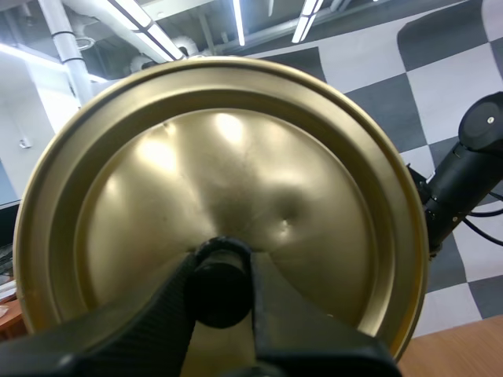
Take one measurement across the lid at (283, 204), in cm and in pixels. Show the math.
Physical size ≈ 18.3 cm
Edge pixels: (29, 187), (421, 214)
Size in pixels = √((421 - 29)² + (214 - 187)²) = 393 px
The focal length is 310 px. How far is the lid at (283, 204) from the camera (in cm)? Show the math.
Distance = focal length · physical size / size in pixels = 310 · 18.3 / 393 = 14.4 cm
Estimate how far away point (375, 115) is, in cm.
63.9
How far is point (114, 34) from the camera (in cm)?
373.1
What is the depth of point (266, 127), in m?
0.150
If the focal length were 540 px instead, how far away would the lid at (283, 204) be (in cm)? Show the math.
Distance = focal length · physical size / size in pixels = 540 · 18.3 / 393 = 25.1 cm
